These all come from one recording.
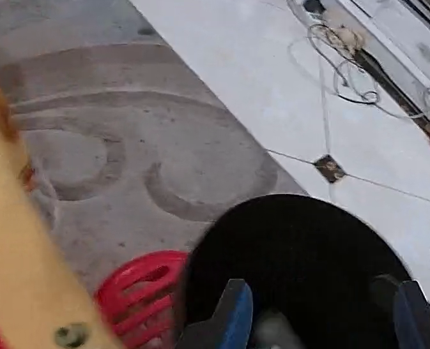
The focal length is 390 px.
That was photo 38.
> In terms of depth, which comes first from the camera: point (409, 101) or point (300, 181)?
The nearer one is point (300, 181).
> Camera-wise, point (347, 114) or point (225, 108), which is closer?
Point (225, 108) sits closer.
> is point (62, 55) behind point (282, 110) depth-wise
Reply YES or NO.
NO.
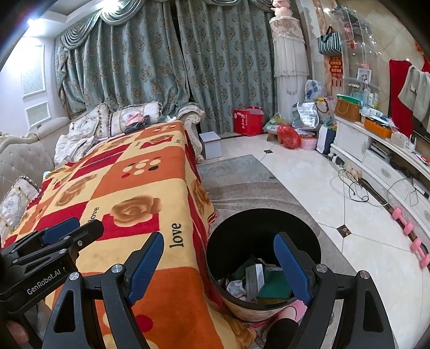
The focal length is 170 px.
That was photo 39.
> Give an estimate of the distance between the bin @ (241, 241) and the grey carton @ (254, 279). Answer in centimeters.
That's roughly 9.5cm.
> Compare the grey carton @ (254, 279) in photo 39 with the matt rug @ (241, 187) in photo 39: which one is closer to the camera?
The grey carton is closer to the camera.
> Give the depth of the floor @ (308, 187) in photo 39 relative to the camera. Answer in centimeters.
Around 110.4cm.
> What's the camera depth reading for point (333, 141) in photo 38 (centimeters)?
Around 114.2cm.
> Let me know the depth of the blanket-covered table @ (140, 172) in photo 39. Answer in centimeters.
Around 50.8cm.
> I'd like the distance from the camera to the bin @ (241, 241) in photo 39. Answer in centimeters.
Roughly 36.5cm.
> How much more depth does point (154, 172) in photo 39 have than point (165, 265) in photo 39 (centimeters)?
That's about 25.2cm.
